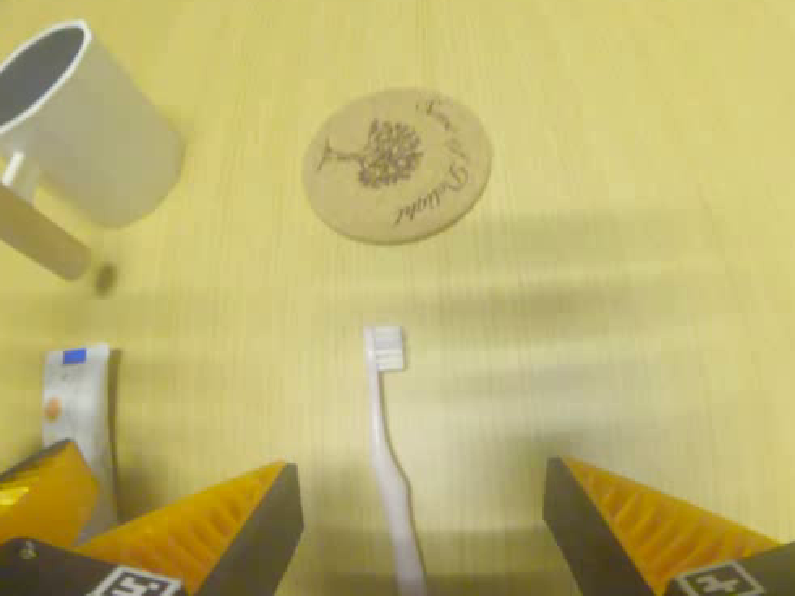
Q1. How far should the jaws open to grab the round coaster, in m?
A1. around 0.098m

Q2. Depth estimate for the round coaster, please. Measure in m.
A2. around 0.275m

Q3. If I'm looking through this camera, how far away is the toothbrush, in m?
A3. around 0.234m

